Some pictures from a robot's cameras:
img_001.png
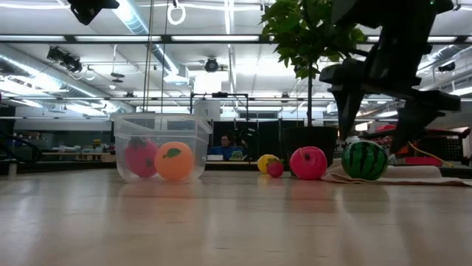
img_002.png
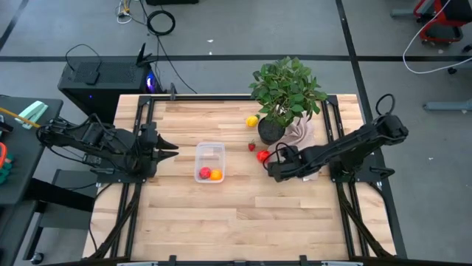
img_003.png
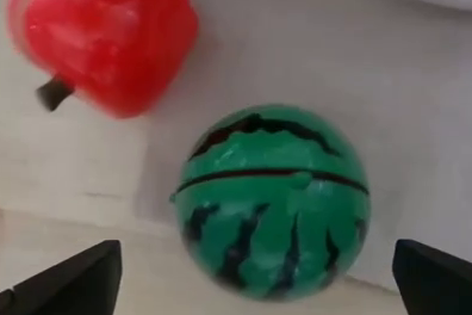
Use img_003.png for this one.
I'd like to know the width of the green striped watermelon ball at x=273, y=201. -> 5.8 cm
